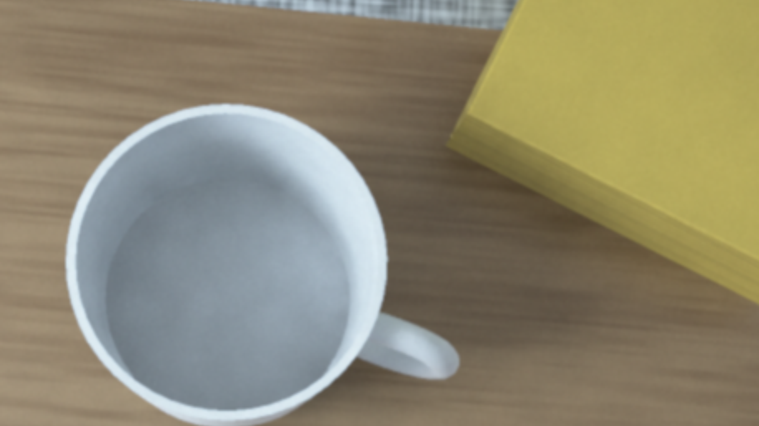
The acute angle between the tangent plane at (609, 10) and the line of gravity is 90°.
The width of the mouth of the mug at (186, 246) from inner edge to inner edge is 9.4 centimetres.
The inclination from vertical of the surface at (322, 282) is 90°.
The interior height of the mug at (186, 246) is 8.6 centimetres.
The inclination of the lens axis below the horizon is 76°.
